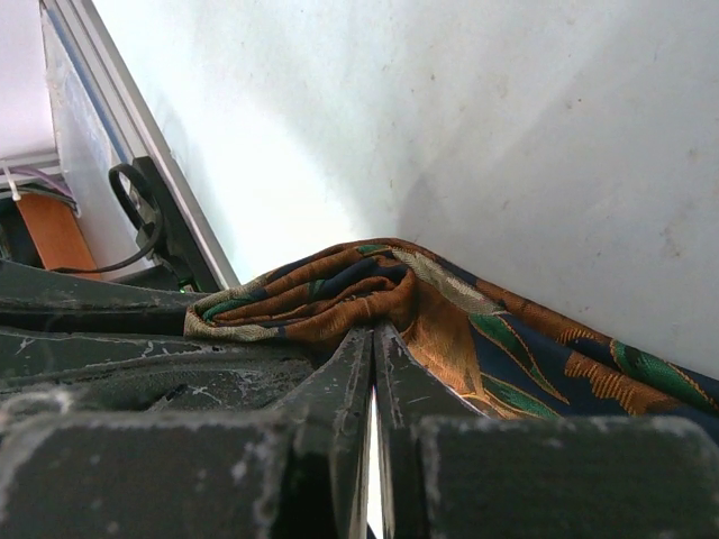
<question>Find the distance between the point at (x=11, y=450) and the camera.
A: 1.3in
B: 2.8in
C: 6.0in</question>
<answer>A</answer>
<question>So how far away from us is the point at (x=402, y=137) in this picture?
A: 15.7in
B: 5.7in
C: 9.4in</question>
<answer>B</answer>
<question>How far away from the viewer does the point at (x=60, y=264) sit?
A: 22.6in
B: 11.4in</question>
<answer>A</answer>
